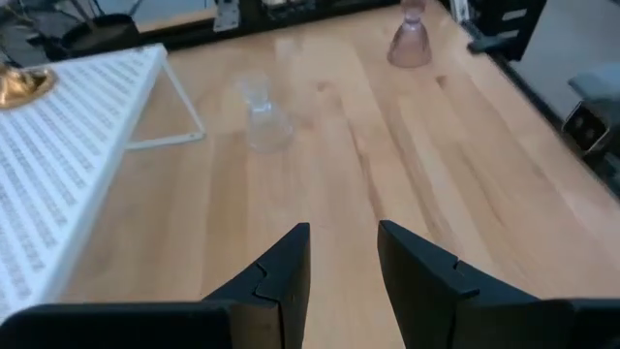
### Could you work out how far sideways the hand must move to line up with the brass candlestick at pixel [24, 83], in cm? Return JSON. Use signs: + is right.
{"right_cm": -30.5}

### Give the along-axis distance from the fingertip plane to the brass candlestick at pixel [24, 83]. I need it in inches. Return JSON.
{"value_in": 9.2}

